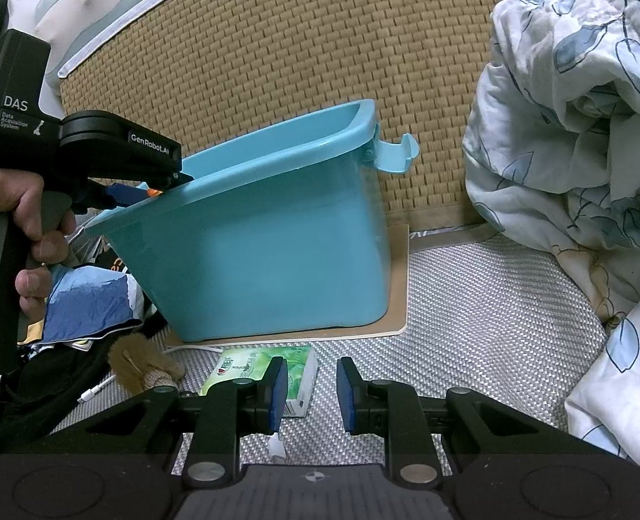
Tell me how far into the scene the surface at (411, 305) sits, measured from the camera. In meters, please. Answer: 0.293 m
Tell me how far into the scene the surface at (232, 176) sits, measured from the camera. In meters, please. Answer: 0.215 m
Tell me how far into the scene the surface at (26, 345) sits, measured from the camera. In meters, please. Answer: 0.320 m
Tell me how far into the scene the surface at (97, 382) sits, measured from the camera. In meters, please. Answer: 0.326 m
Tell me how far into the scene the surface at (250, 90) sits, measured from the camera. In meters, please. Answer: 0.421 m
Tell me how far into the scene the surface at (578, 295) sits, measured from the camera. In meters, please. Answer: 0.205 m
